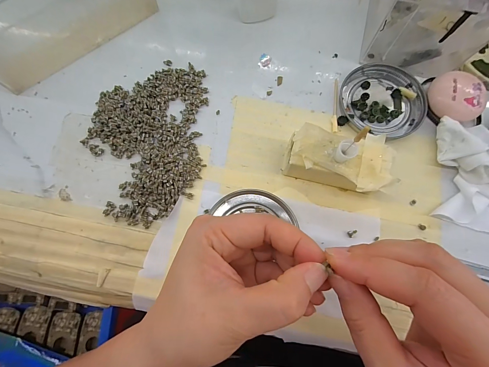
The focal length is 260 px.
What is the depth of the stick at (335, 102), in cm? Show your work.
Opposite edges: (335, 79), (334, 133)
Actual size ~ 5.2 cm
Size in the image = sqrt((335 - 334)**2 + (133 - 79)**2) = 54 px
Depth = focal length * actual size / size in the image = 260 * 5.2 / 54 = 25.0 cm
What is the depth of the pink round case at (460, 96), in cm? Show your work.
Opposite edges: (427, 96), (487, 96)
Actual size ~ 5.6 cm
Size in the image = 487 - 427 = 60 px
Depth = focal length * actual size / size in the image = 260 * 5.6 / 60 = 24.3 cm
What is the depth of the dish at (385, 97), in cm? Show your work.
Opposite edges: (338, 102), (428, 103)
Actual size ~ 8.7 cm
Size in the image = sqrt((428 - 338)**2 + (103 - 102)**2) = 90 px
Depth = focal length * actual size / size in the image = 260 * 8.7 / 90 = 25.1 cm
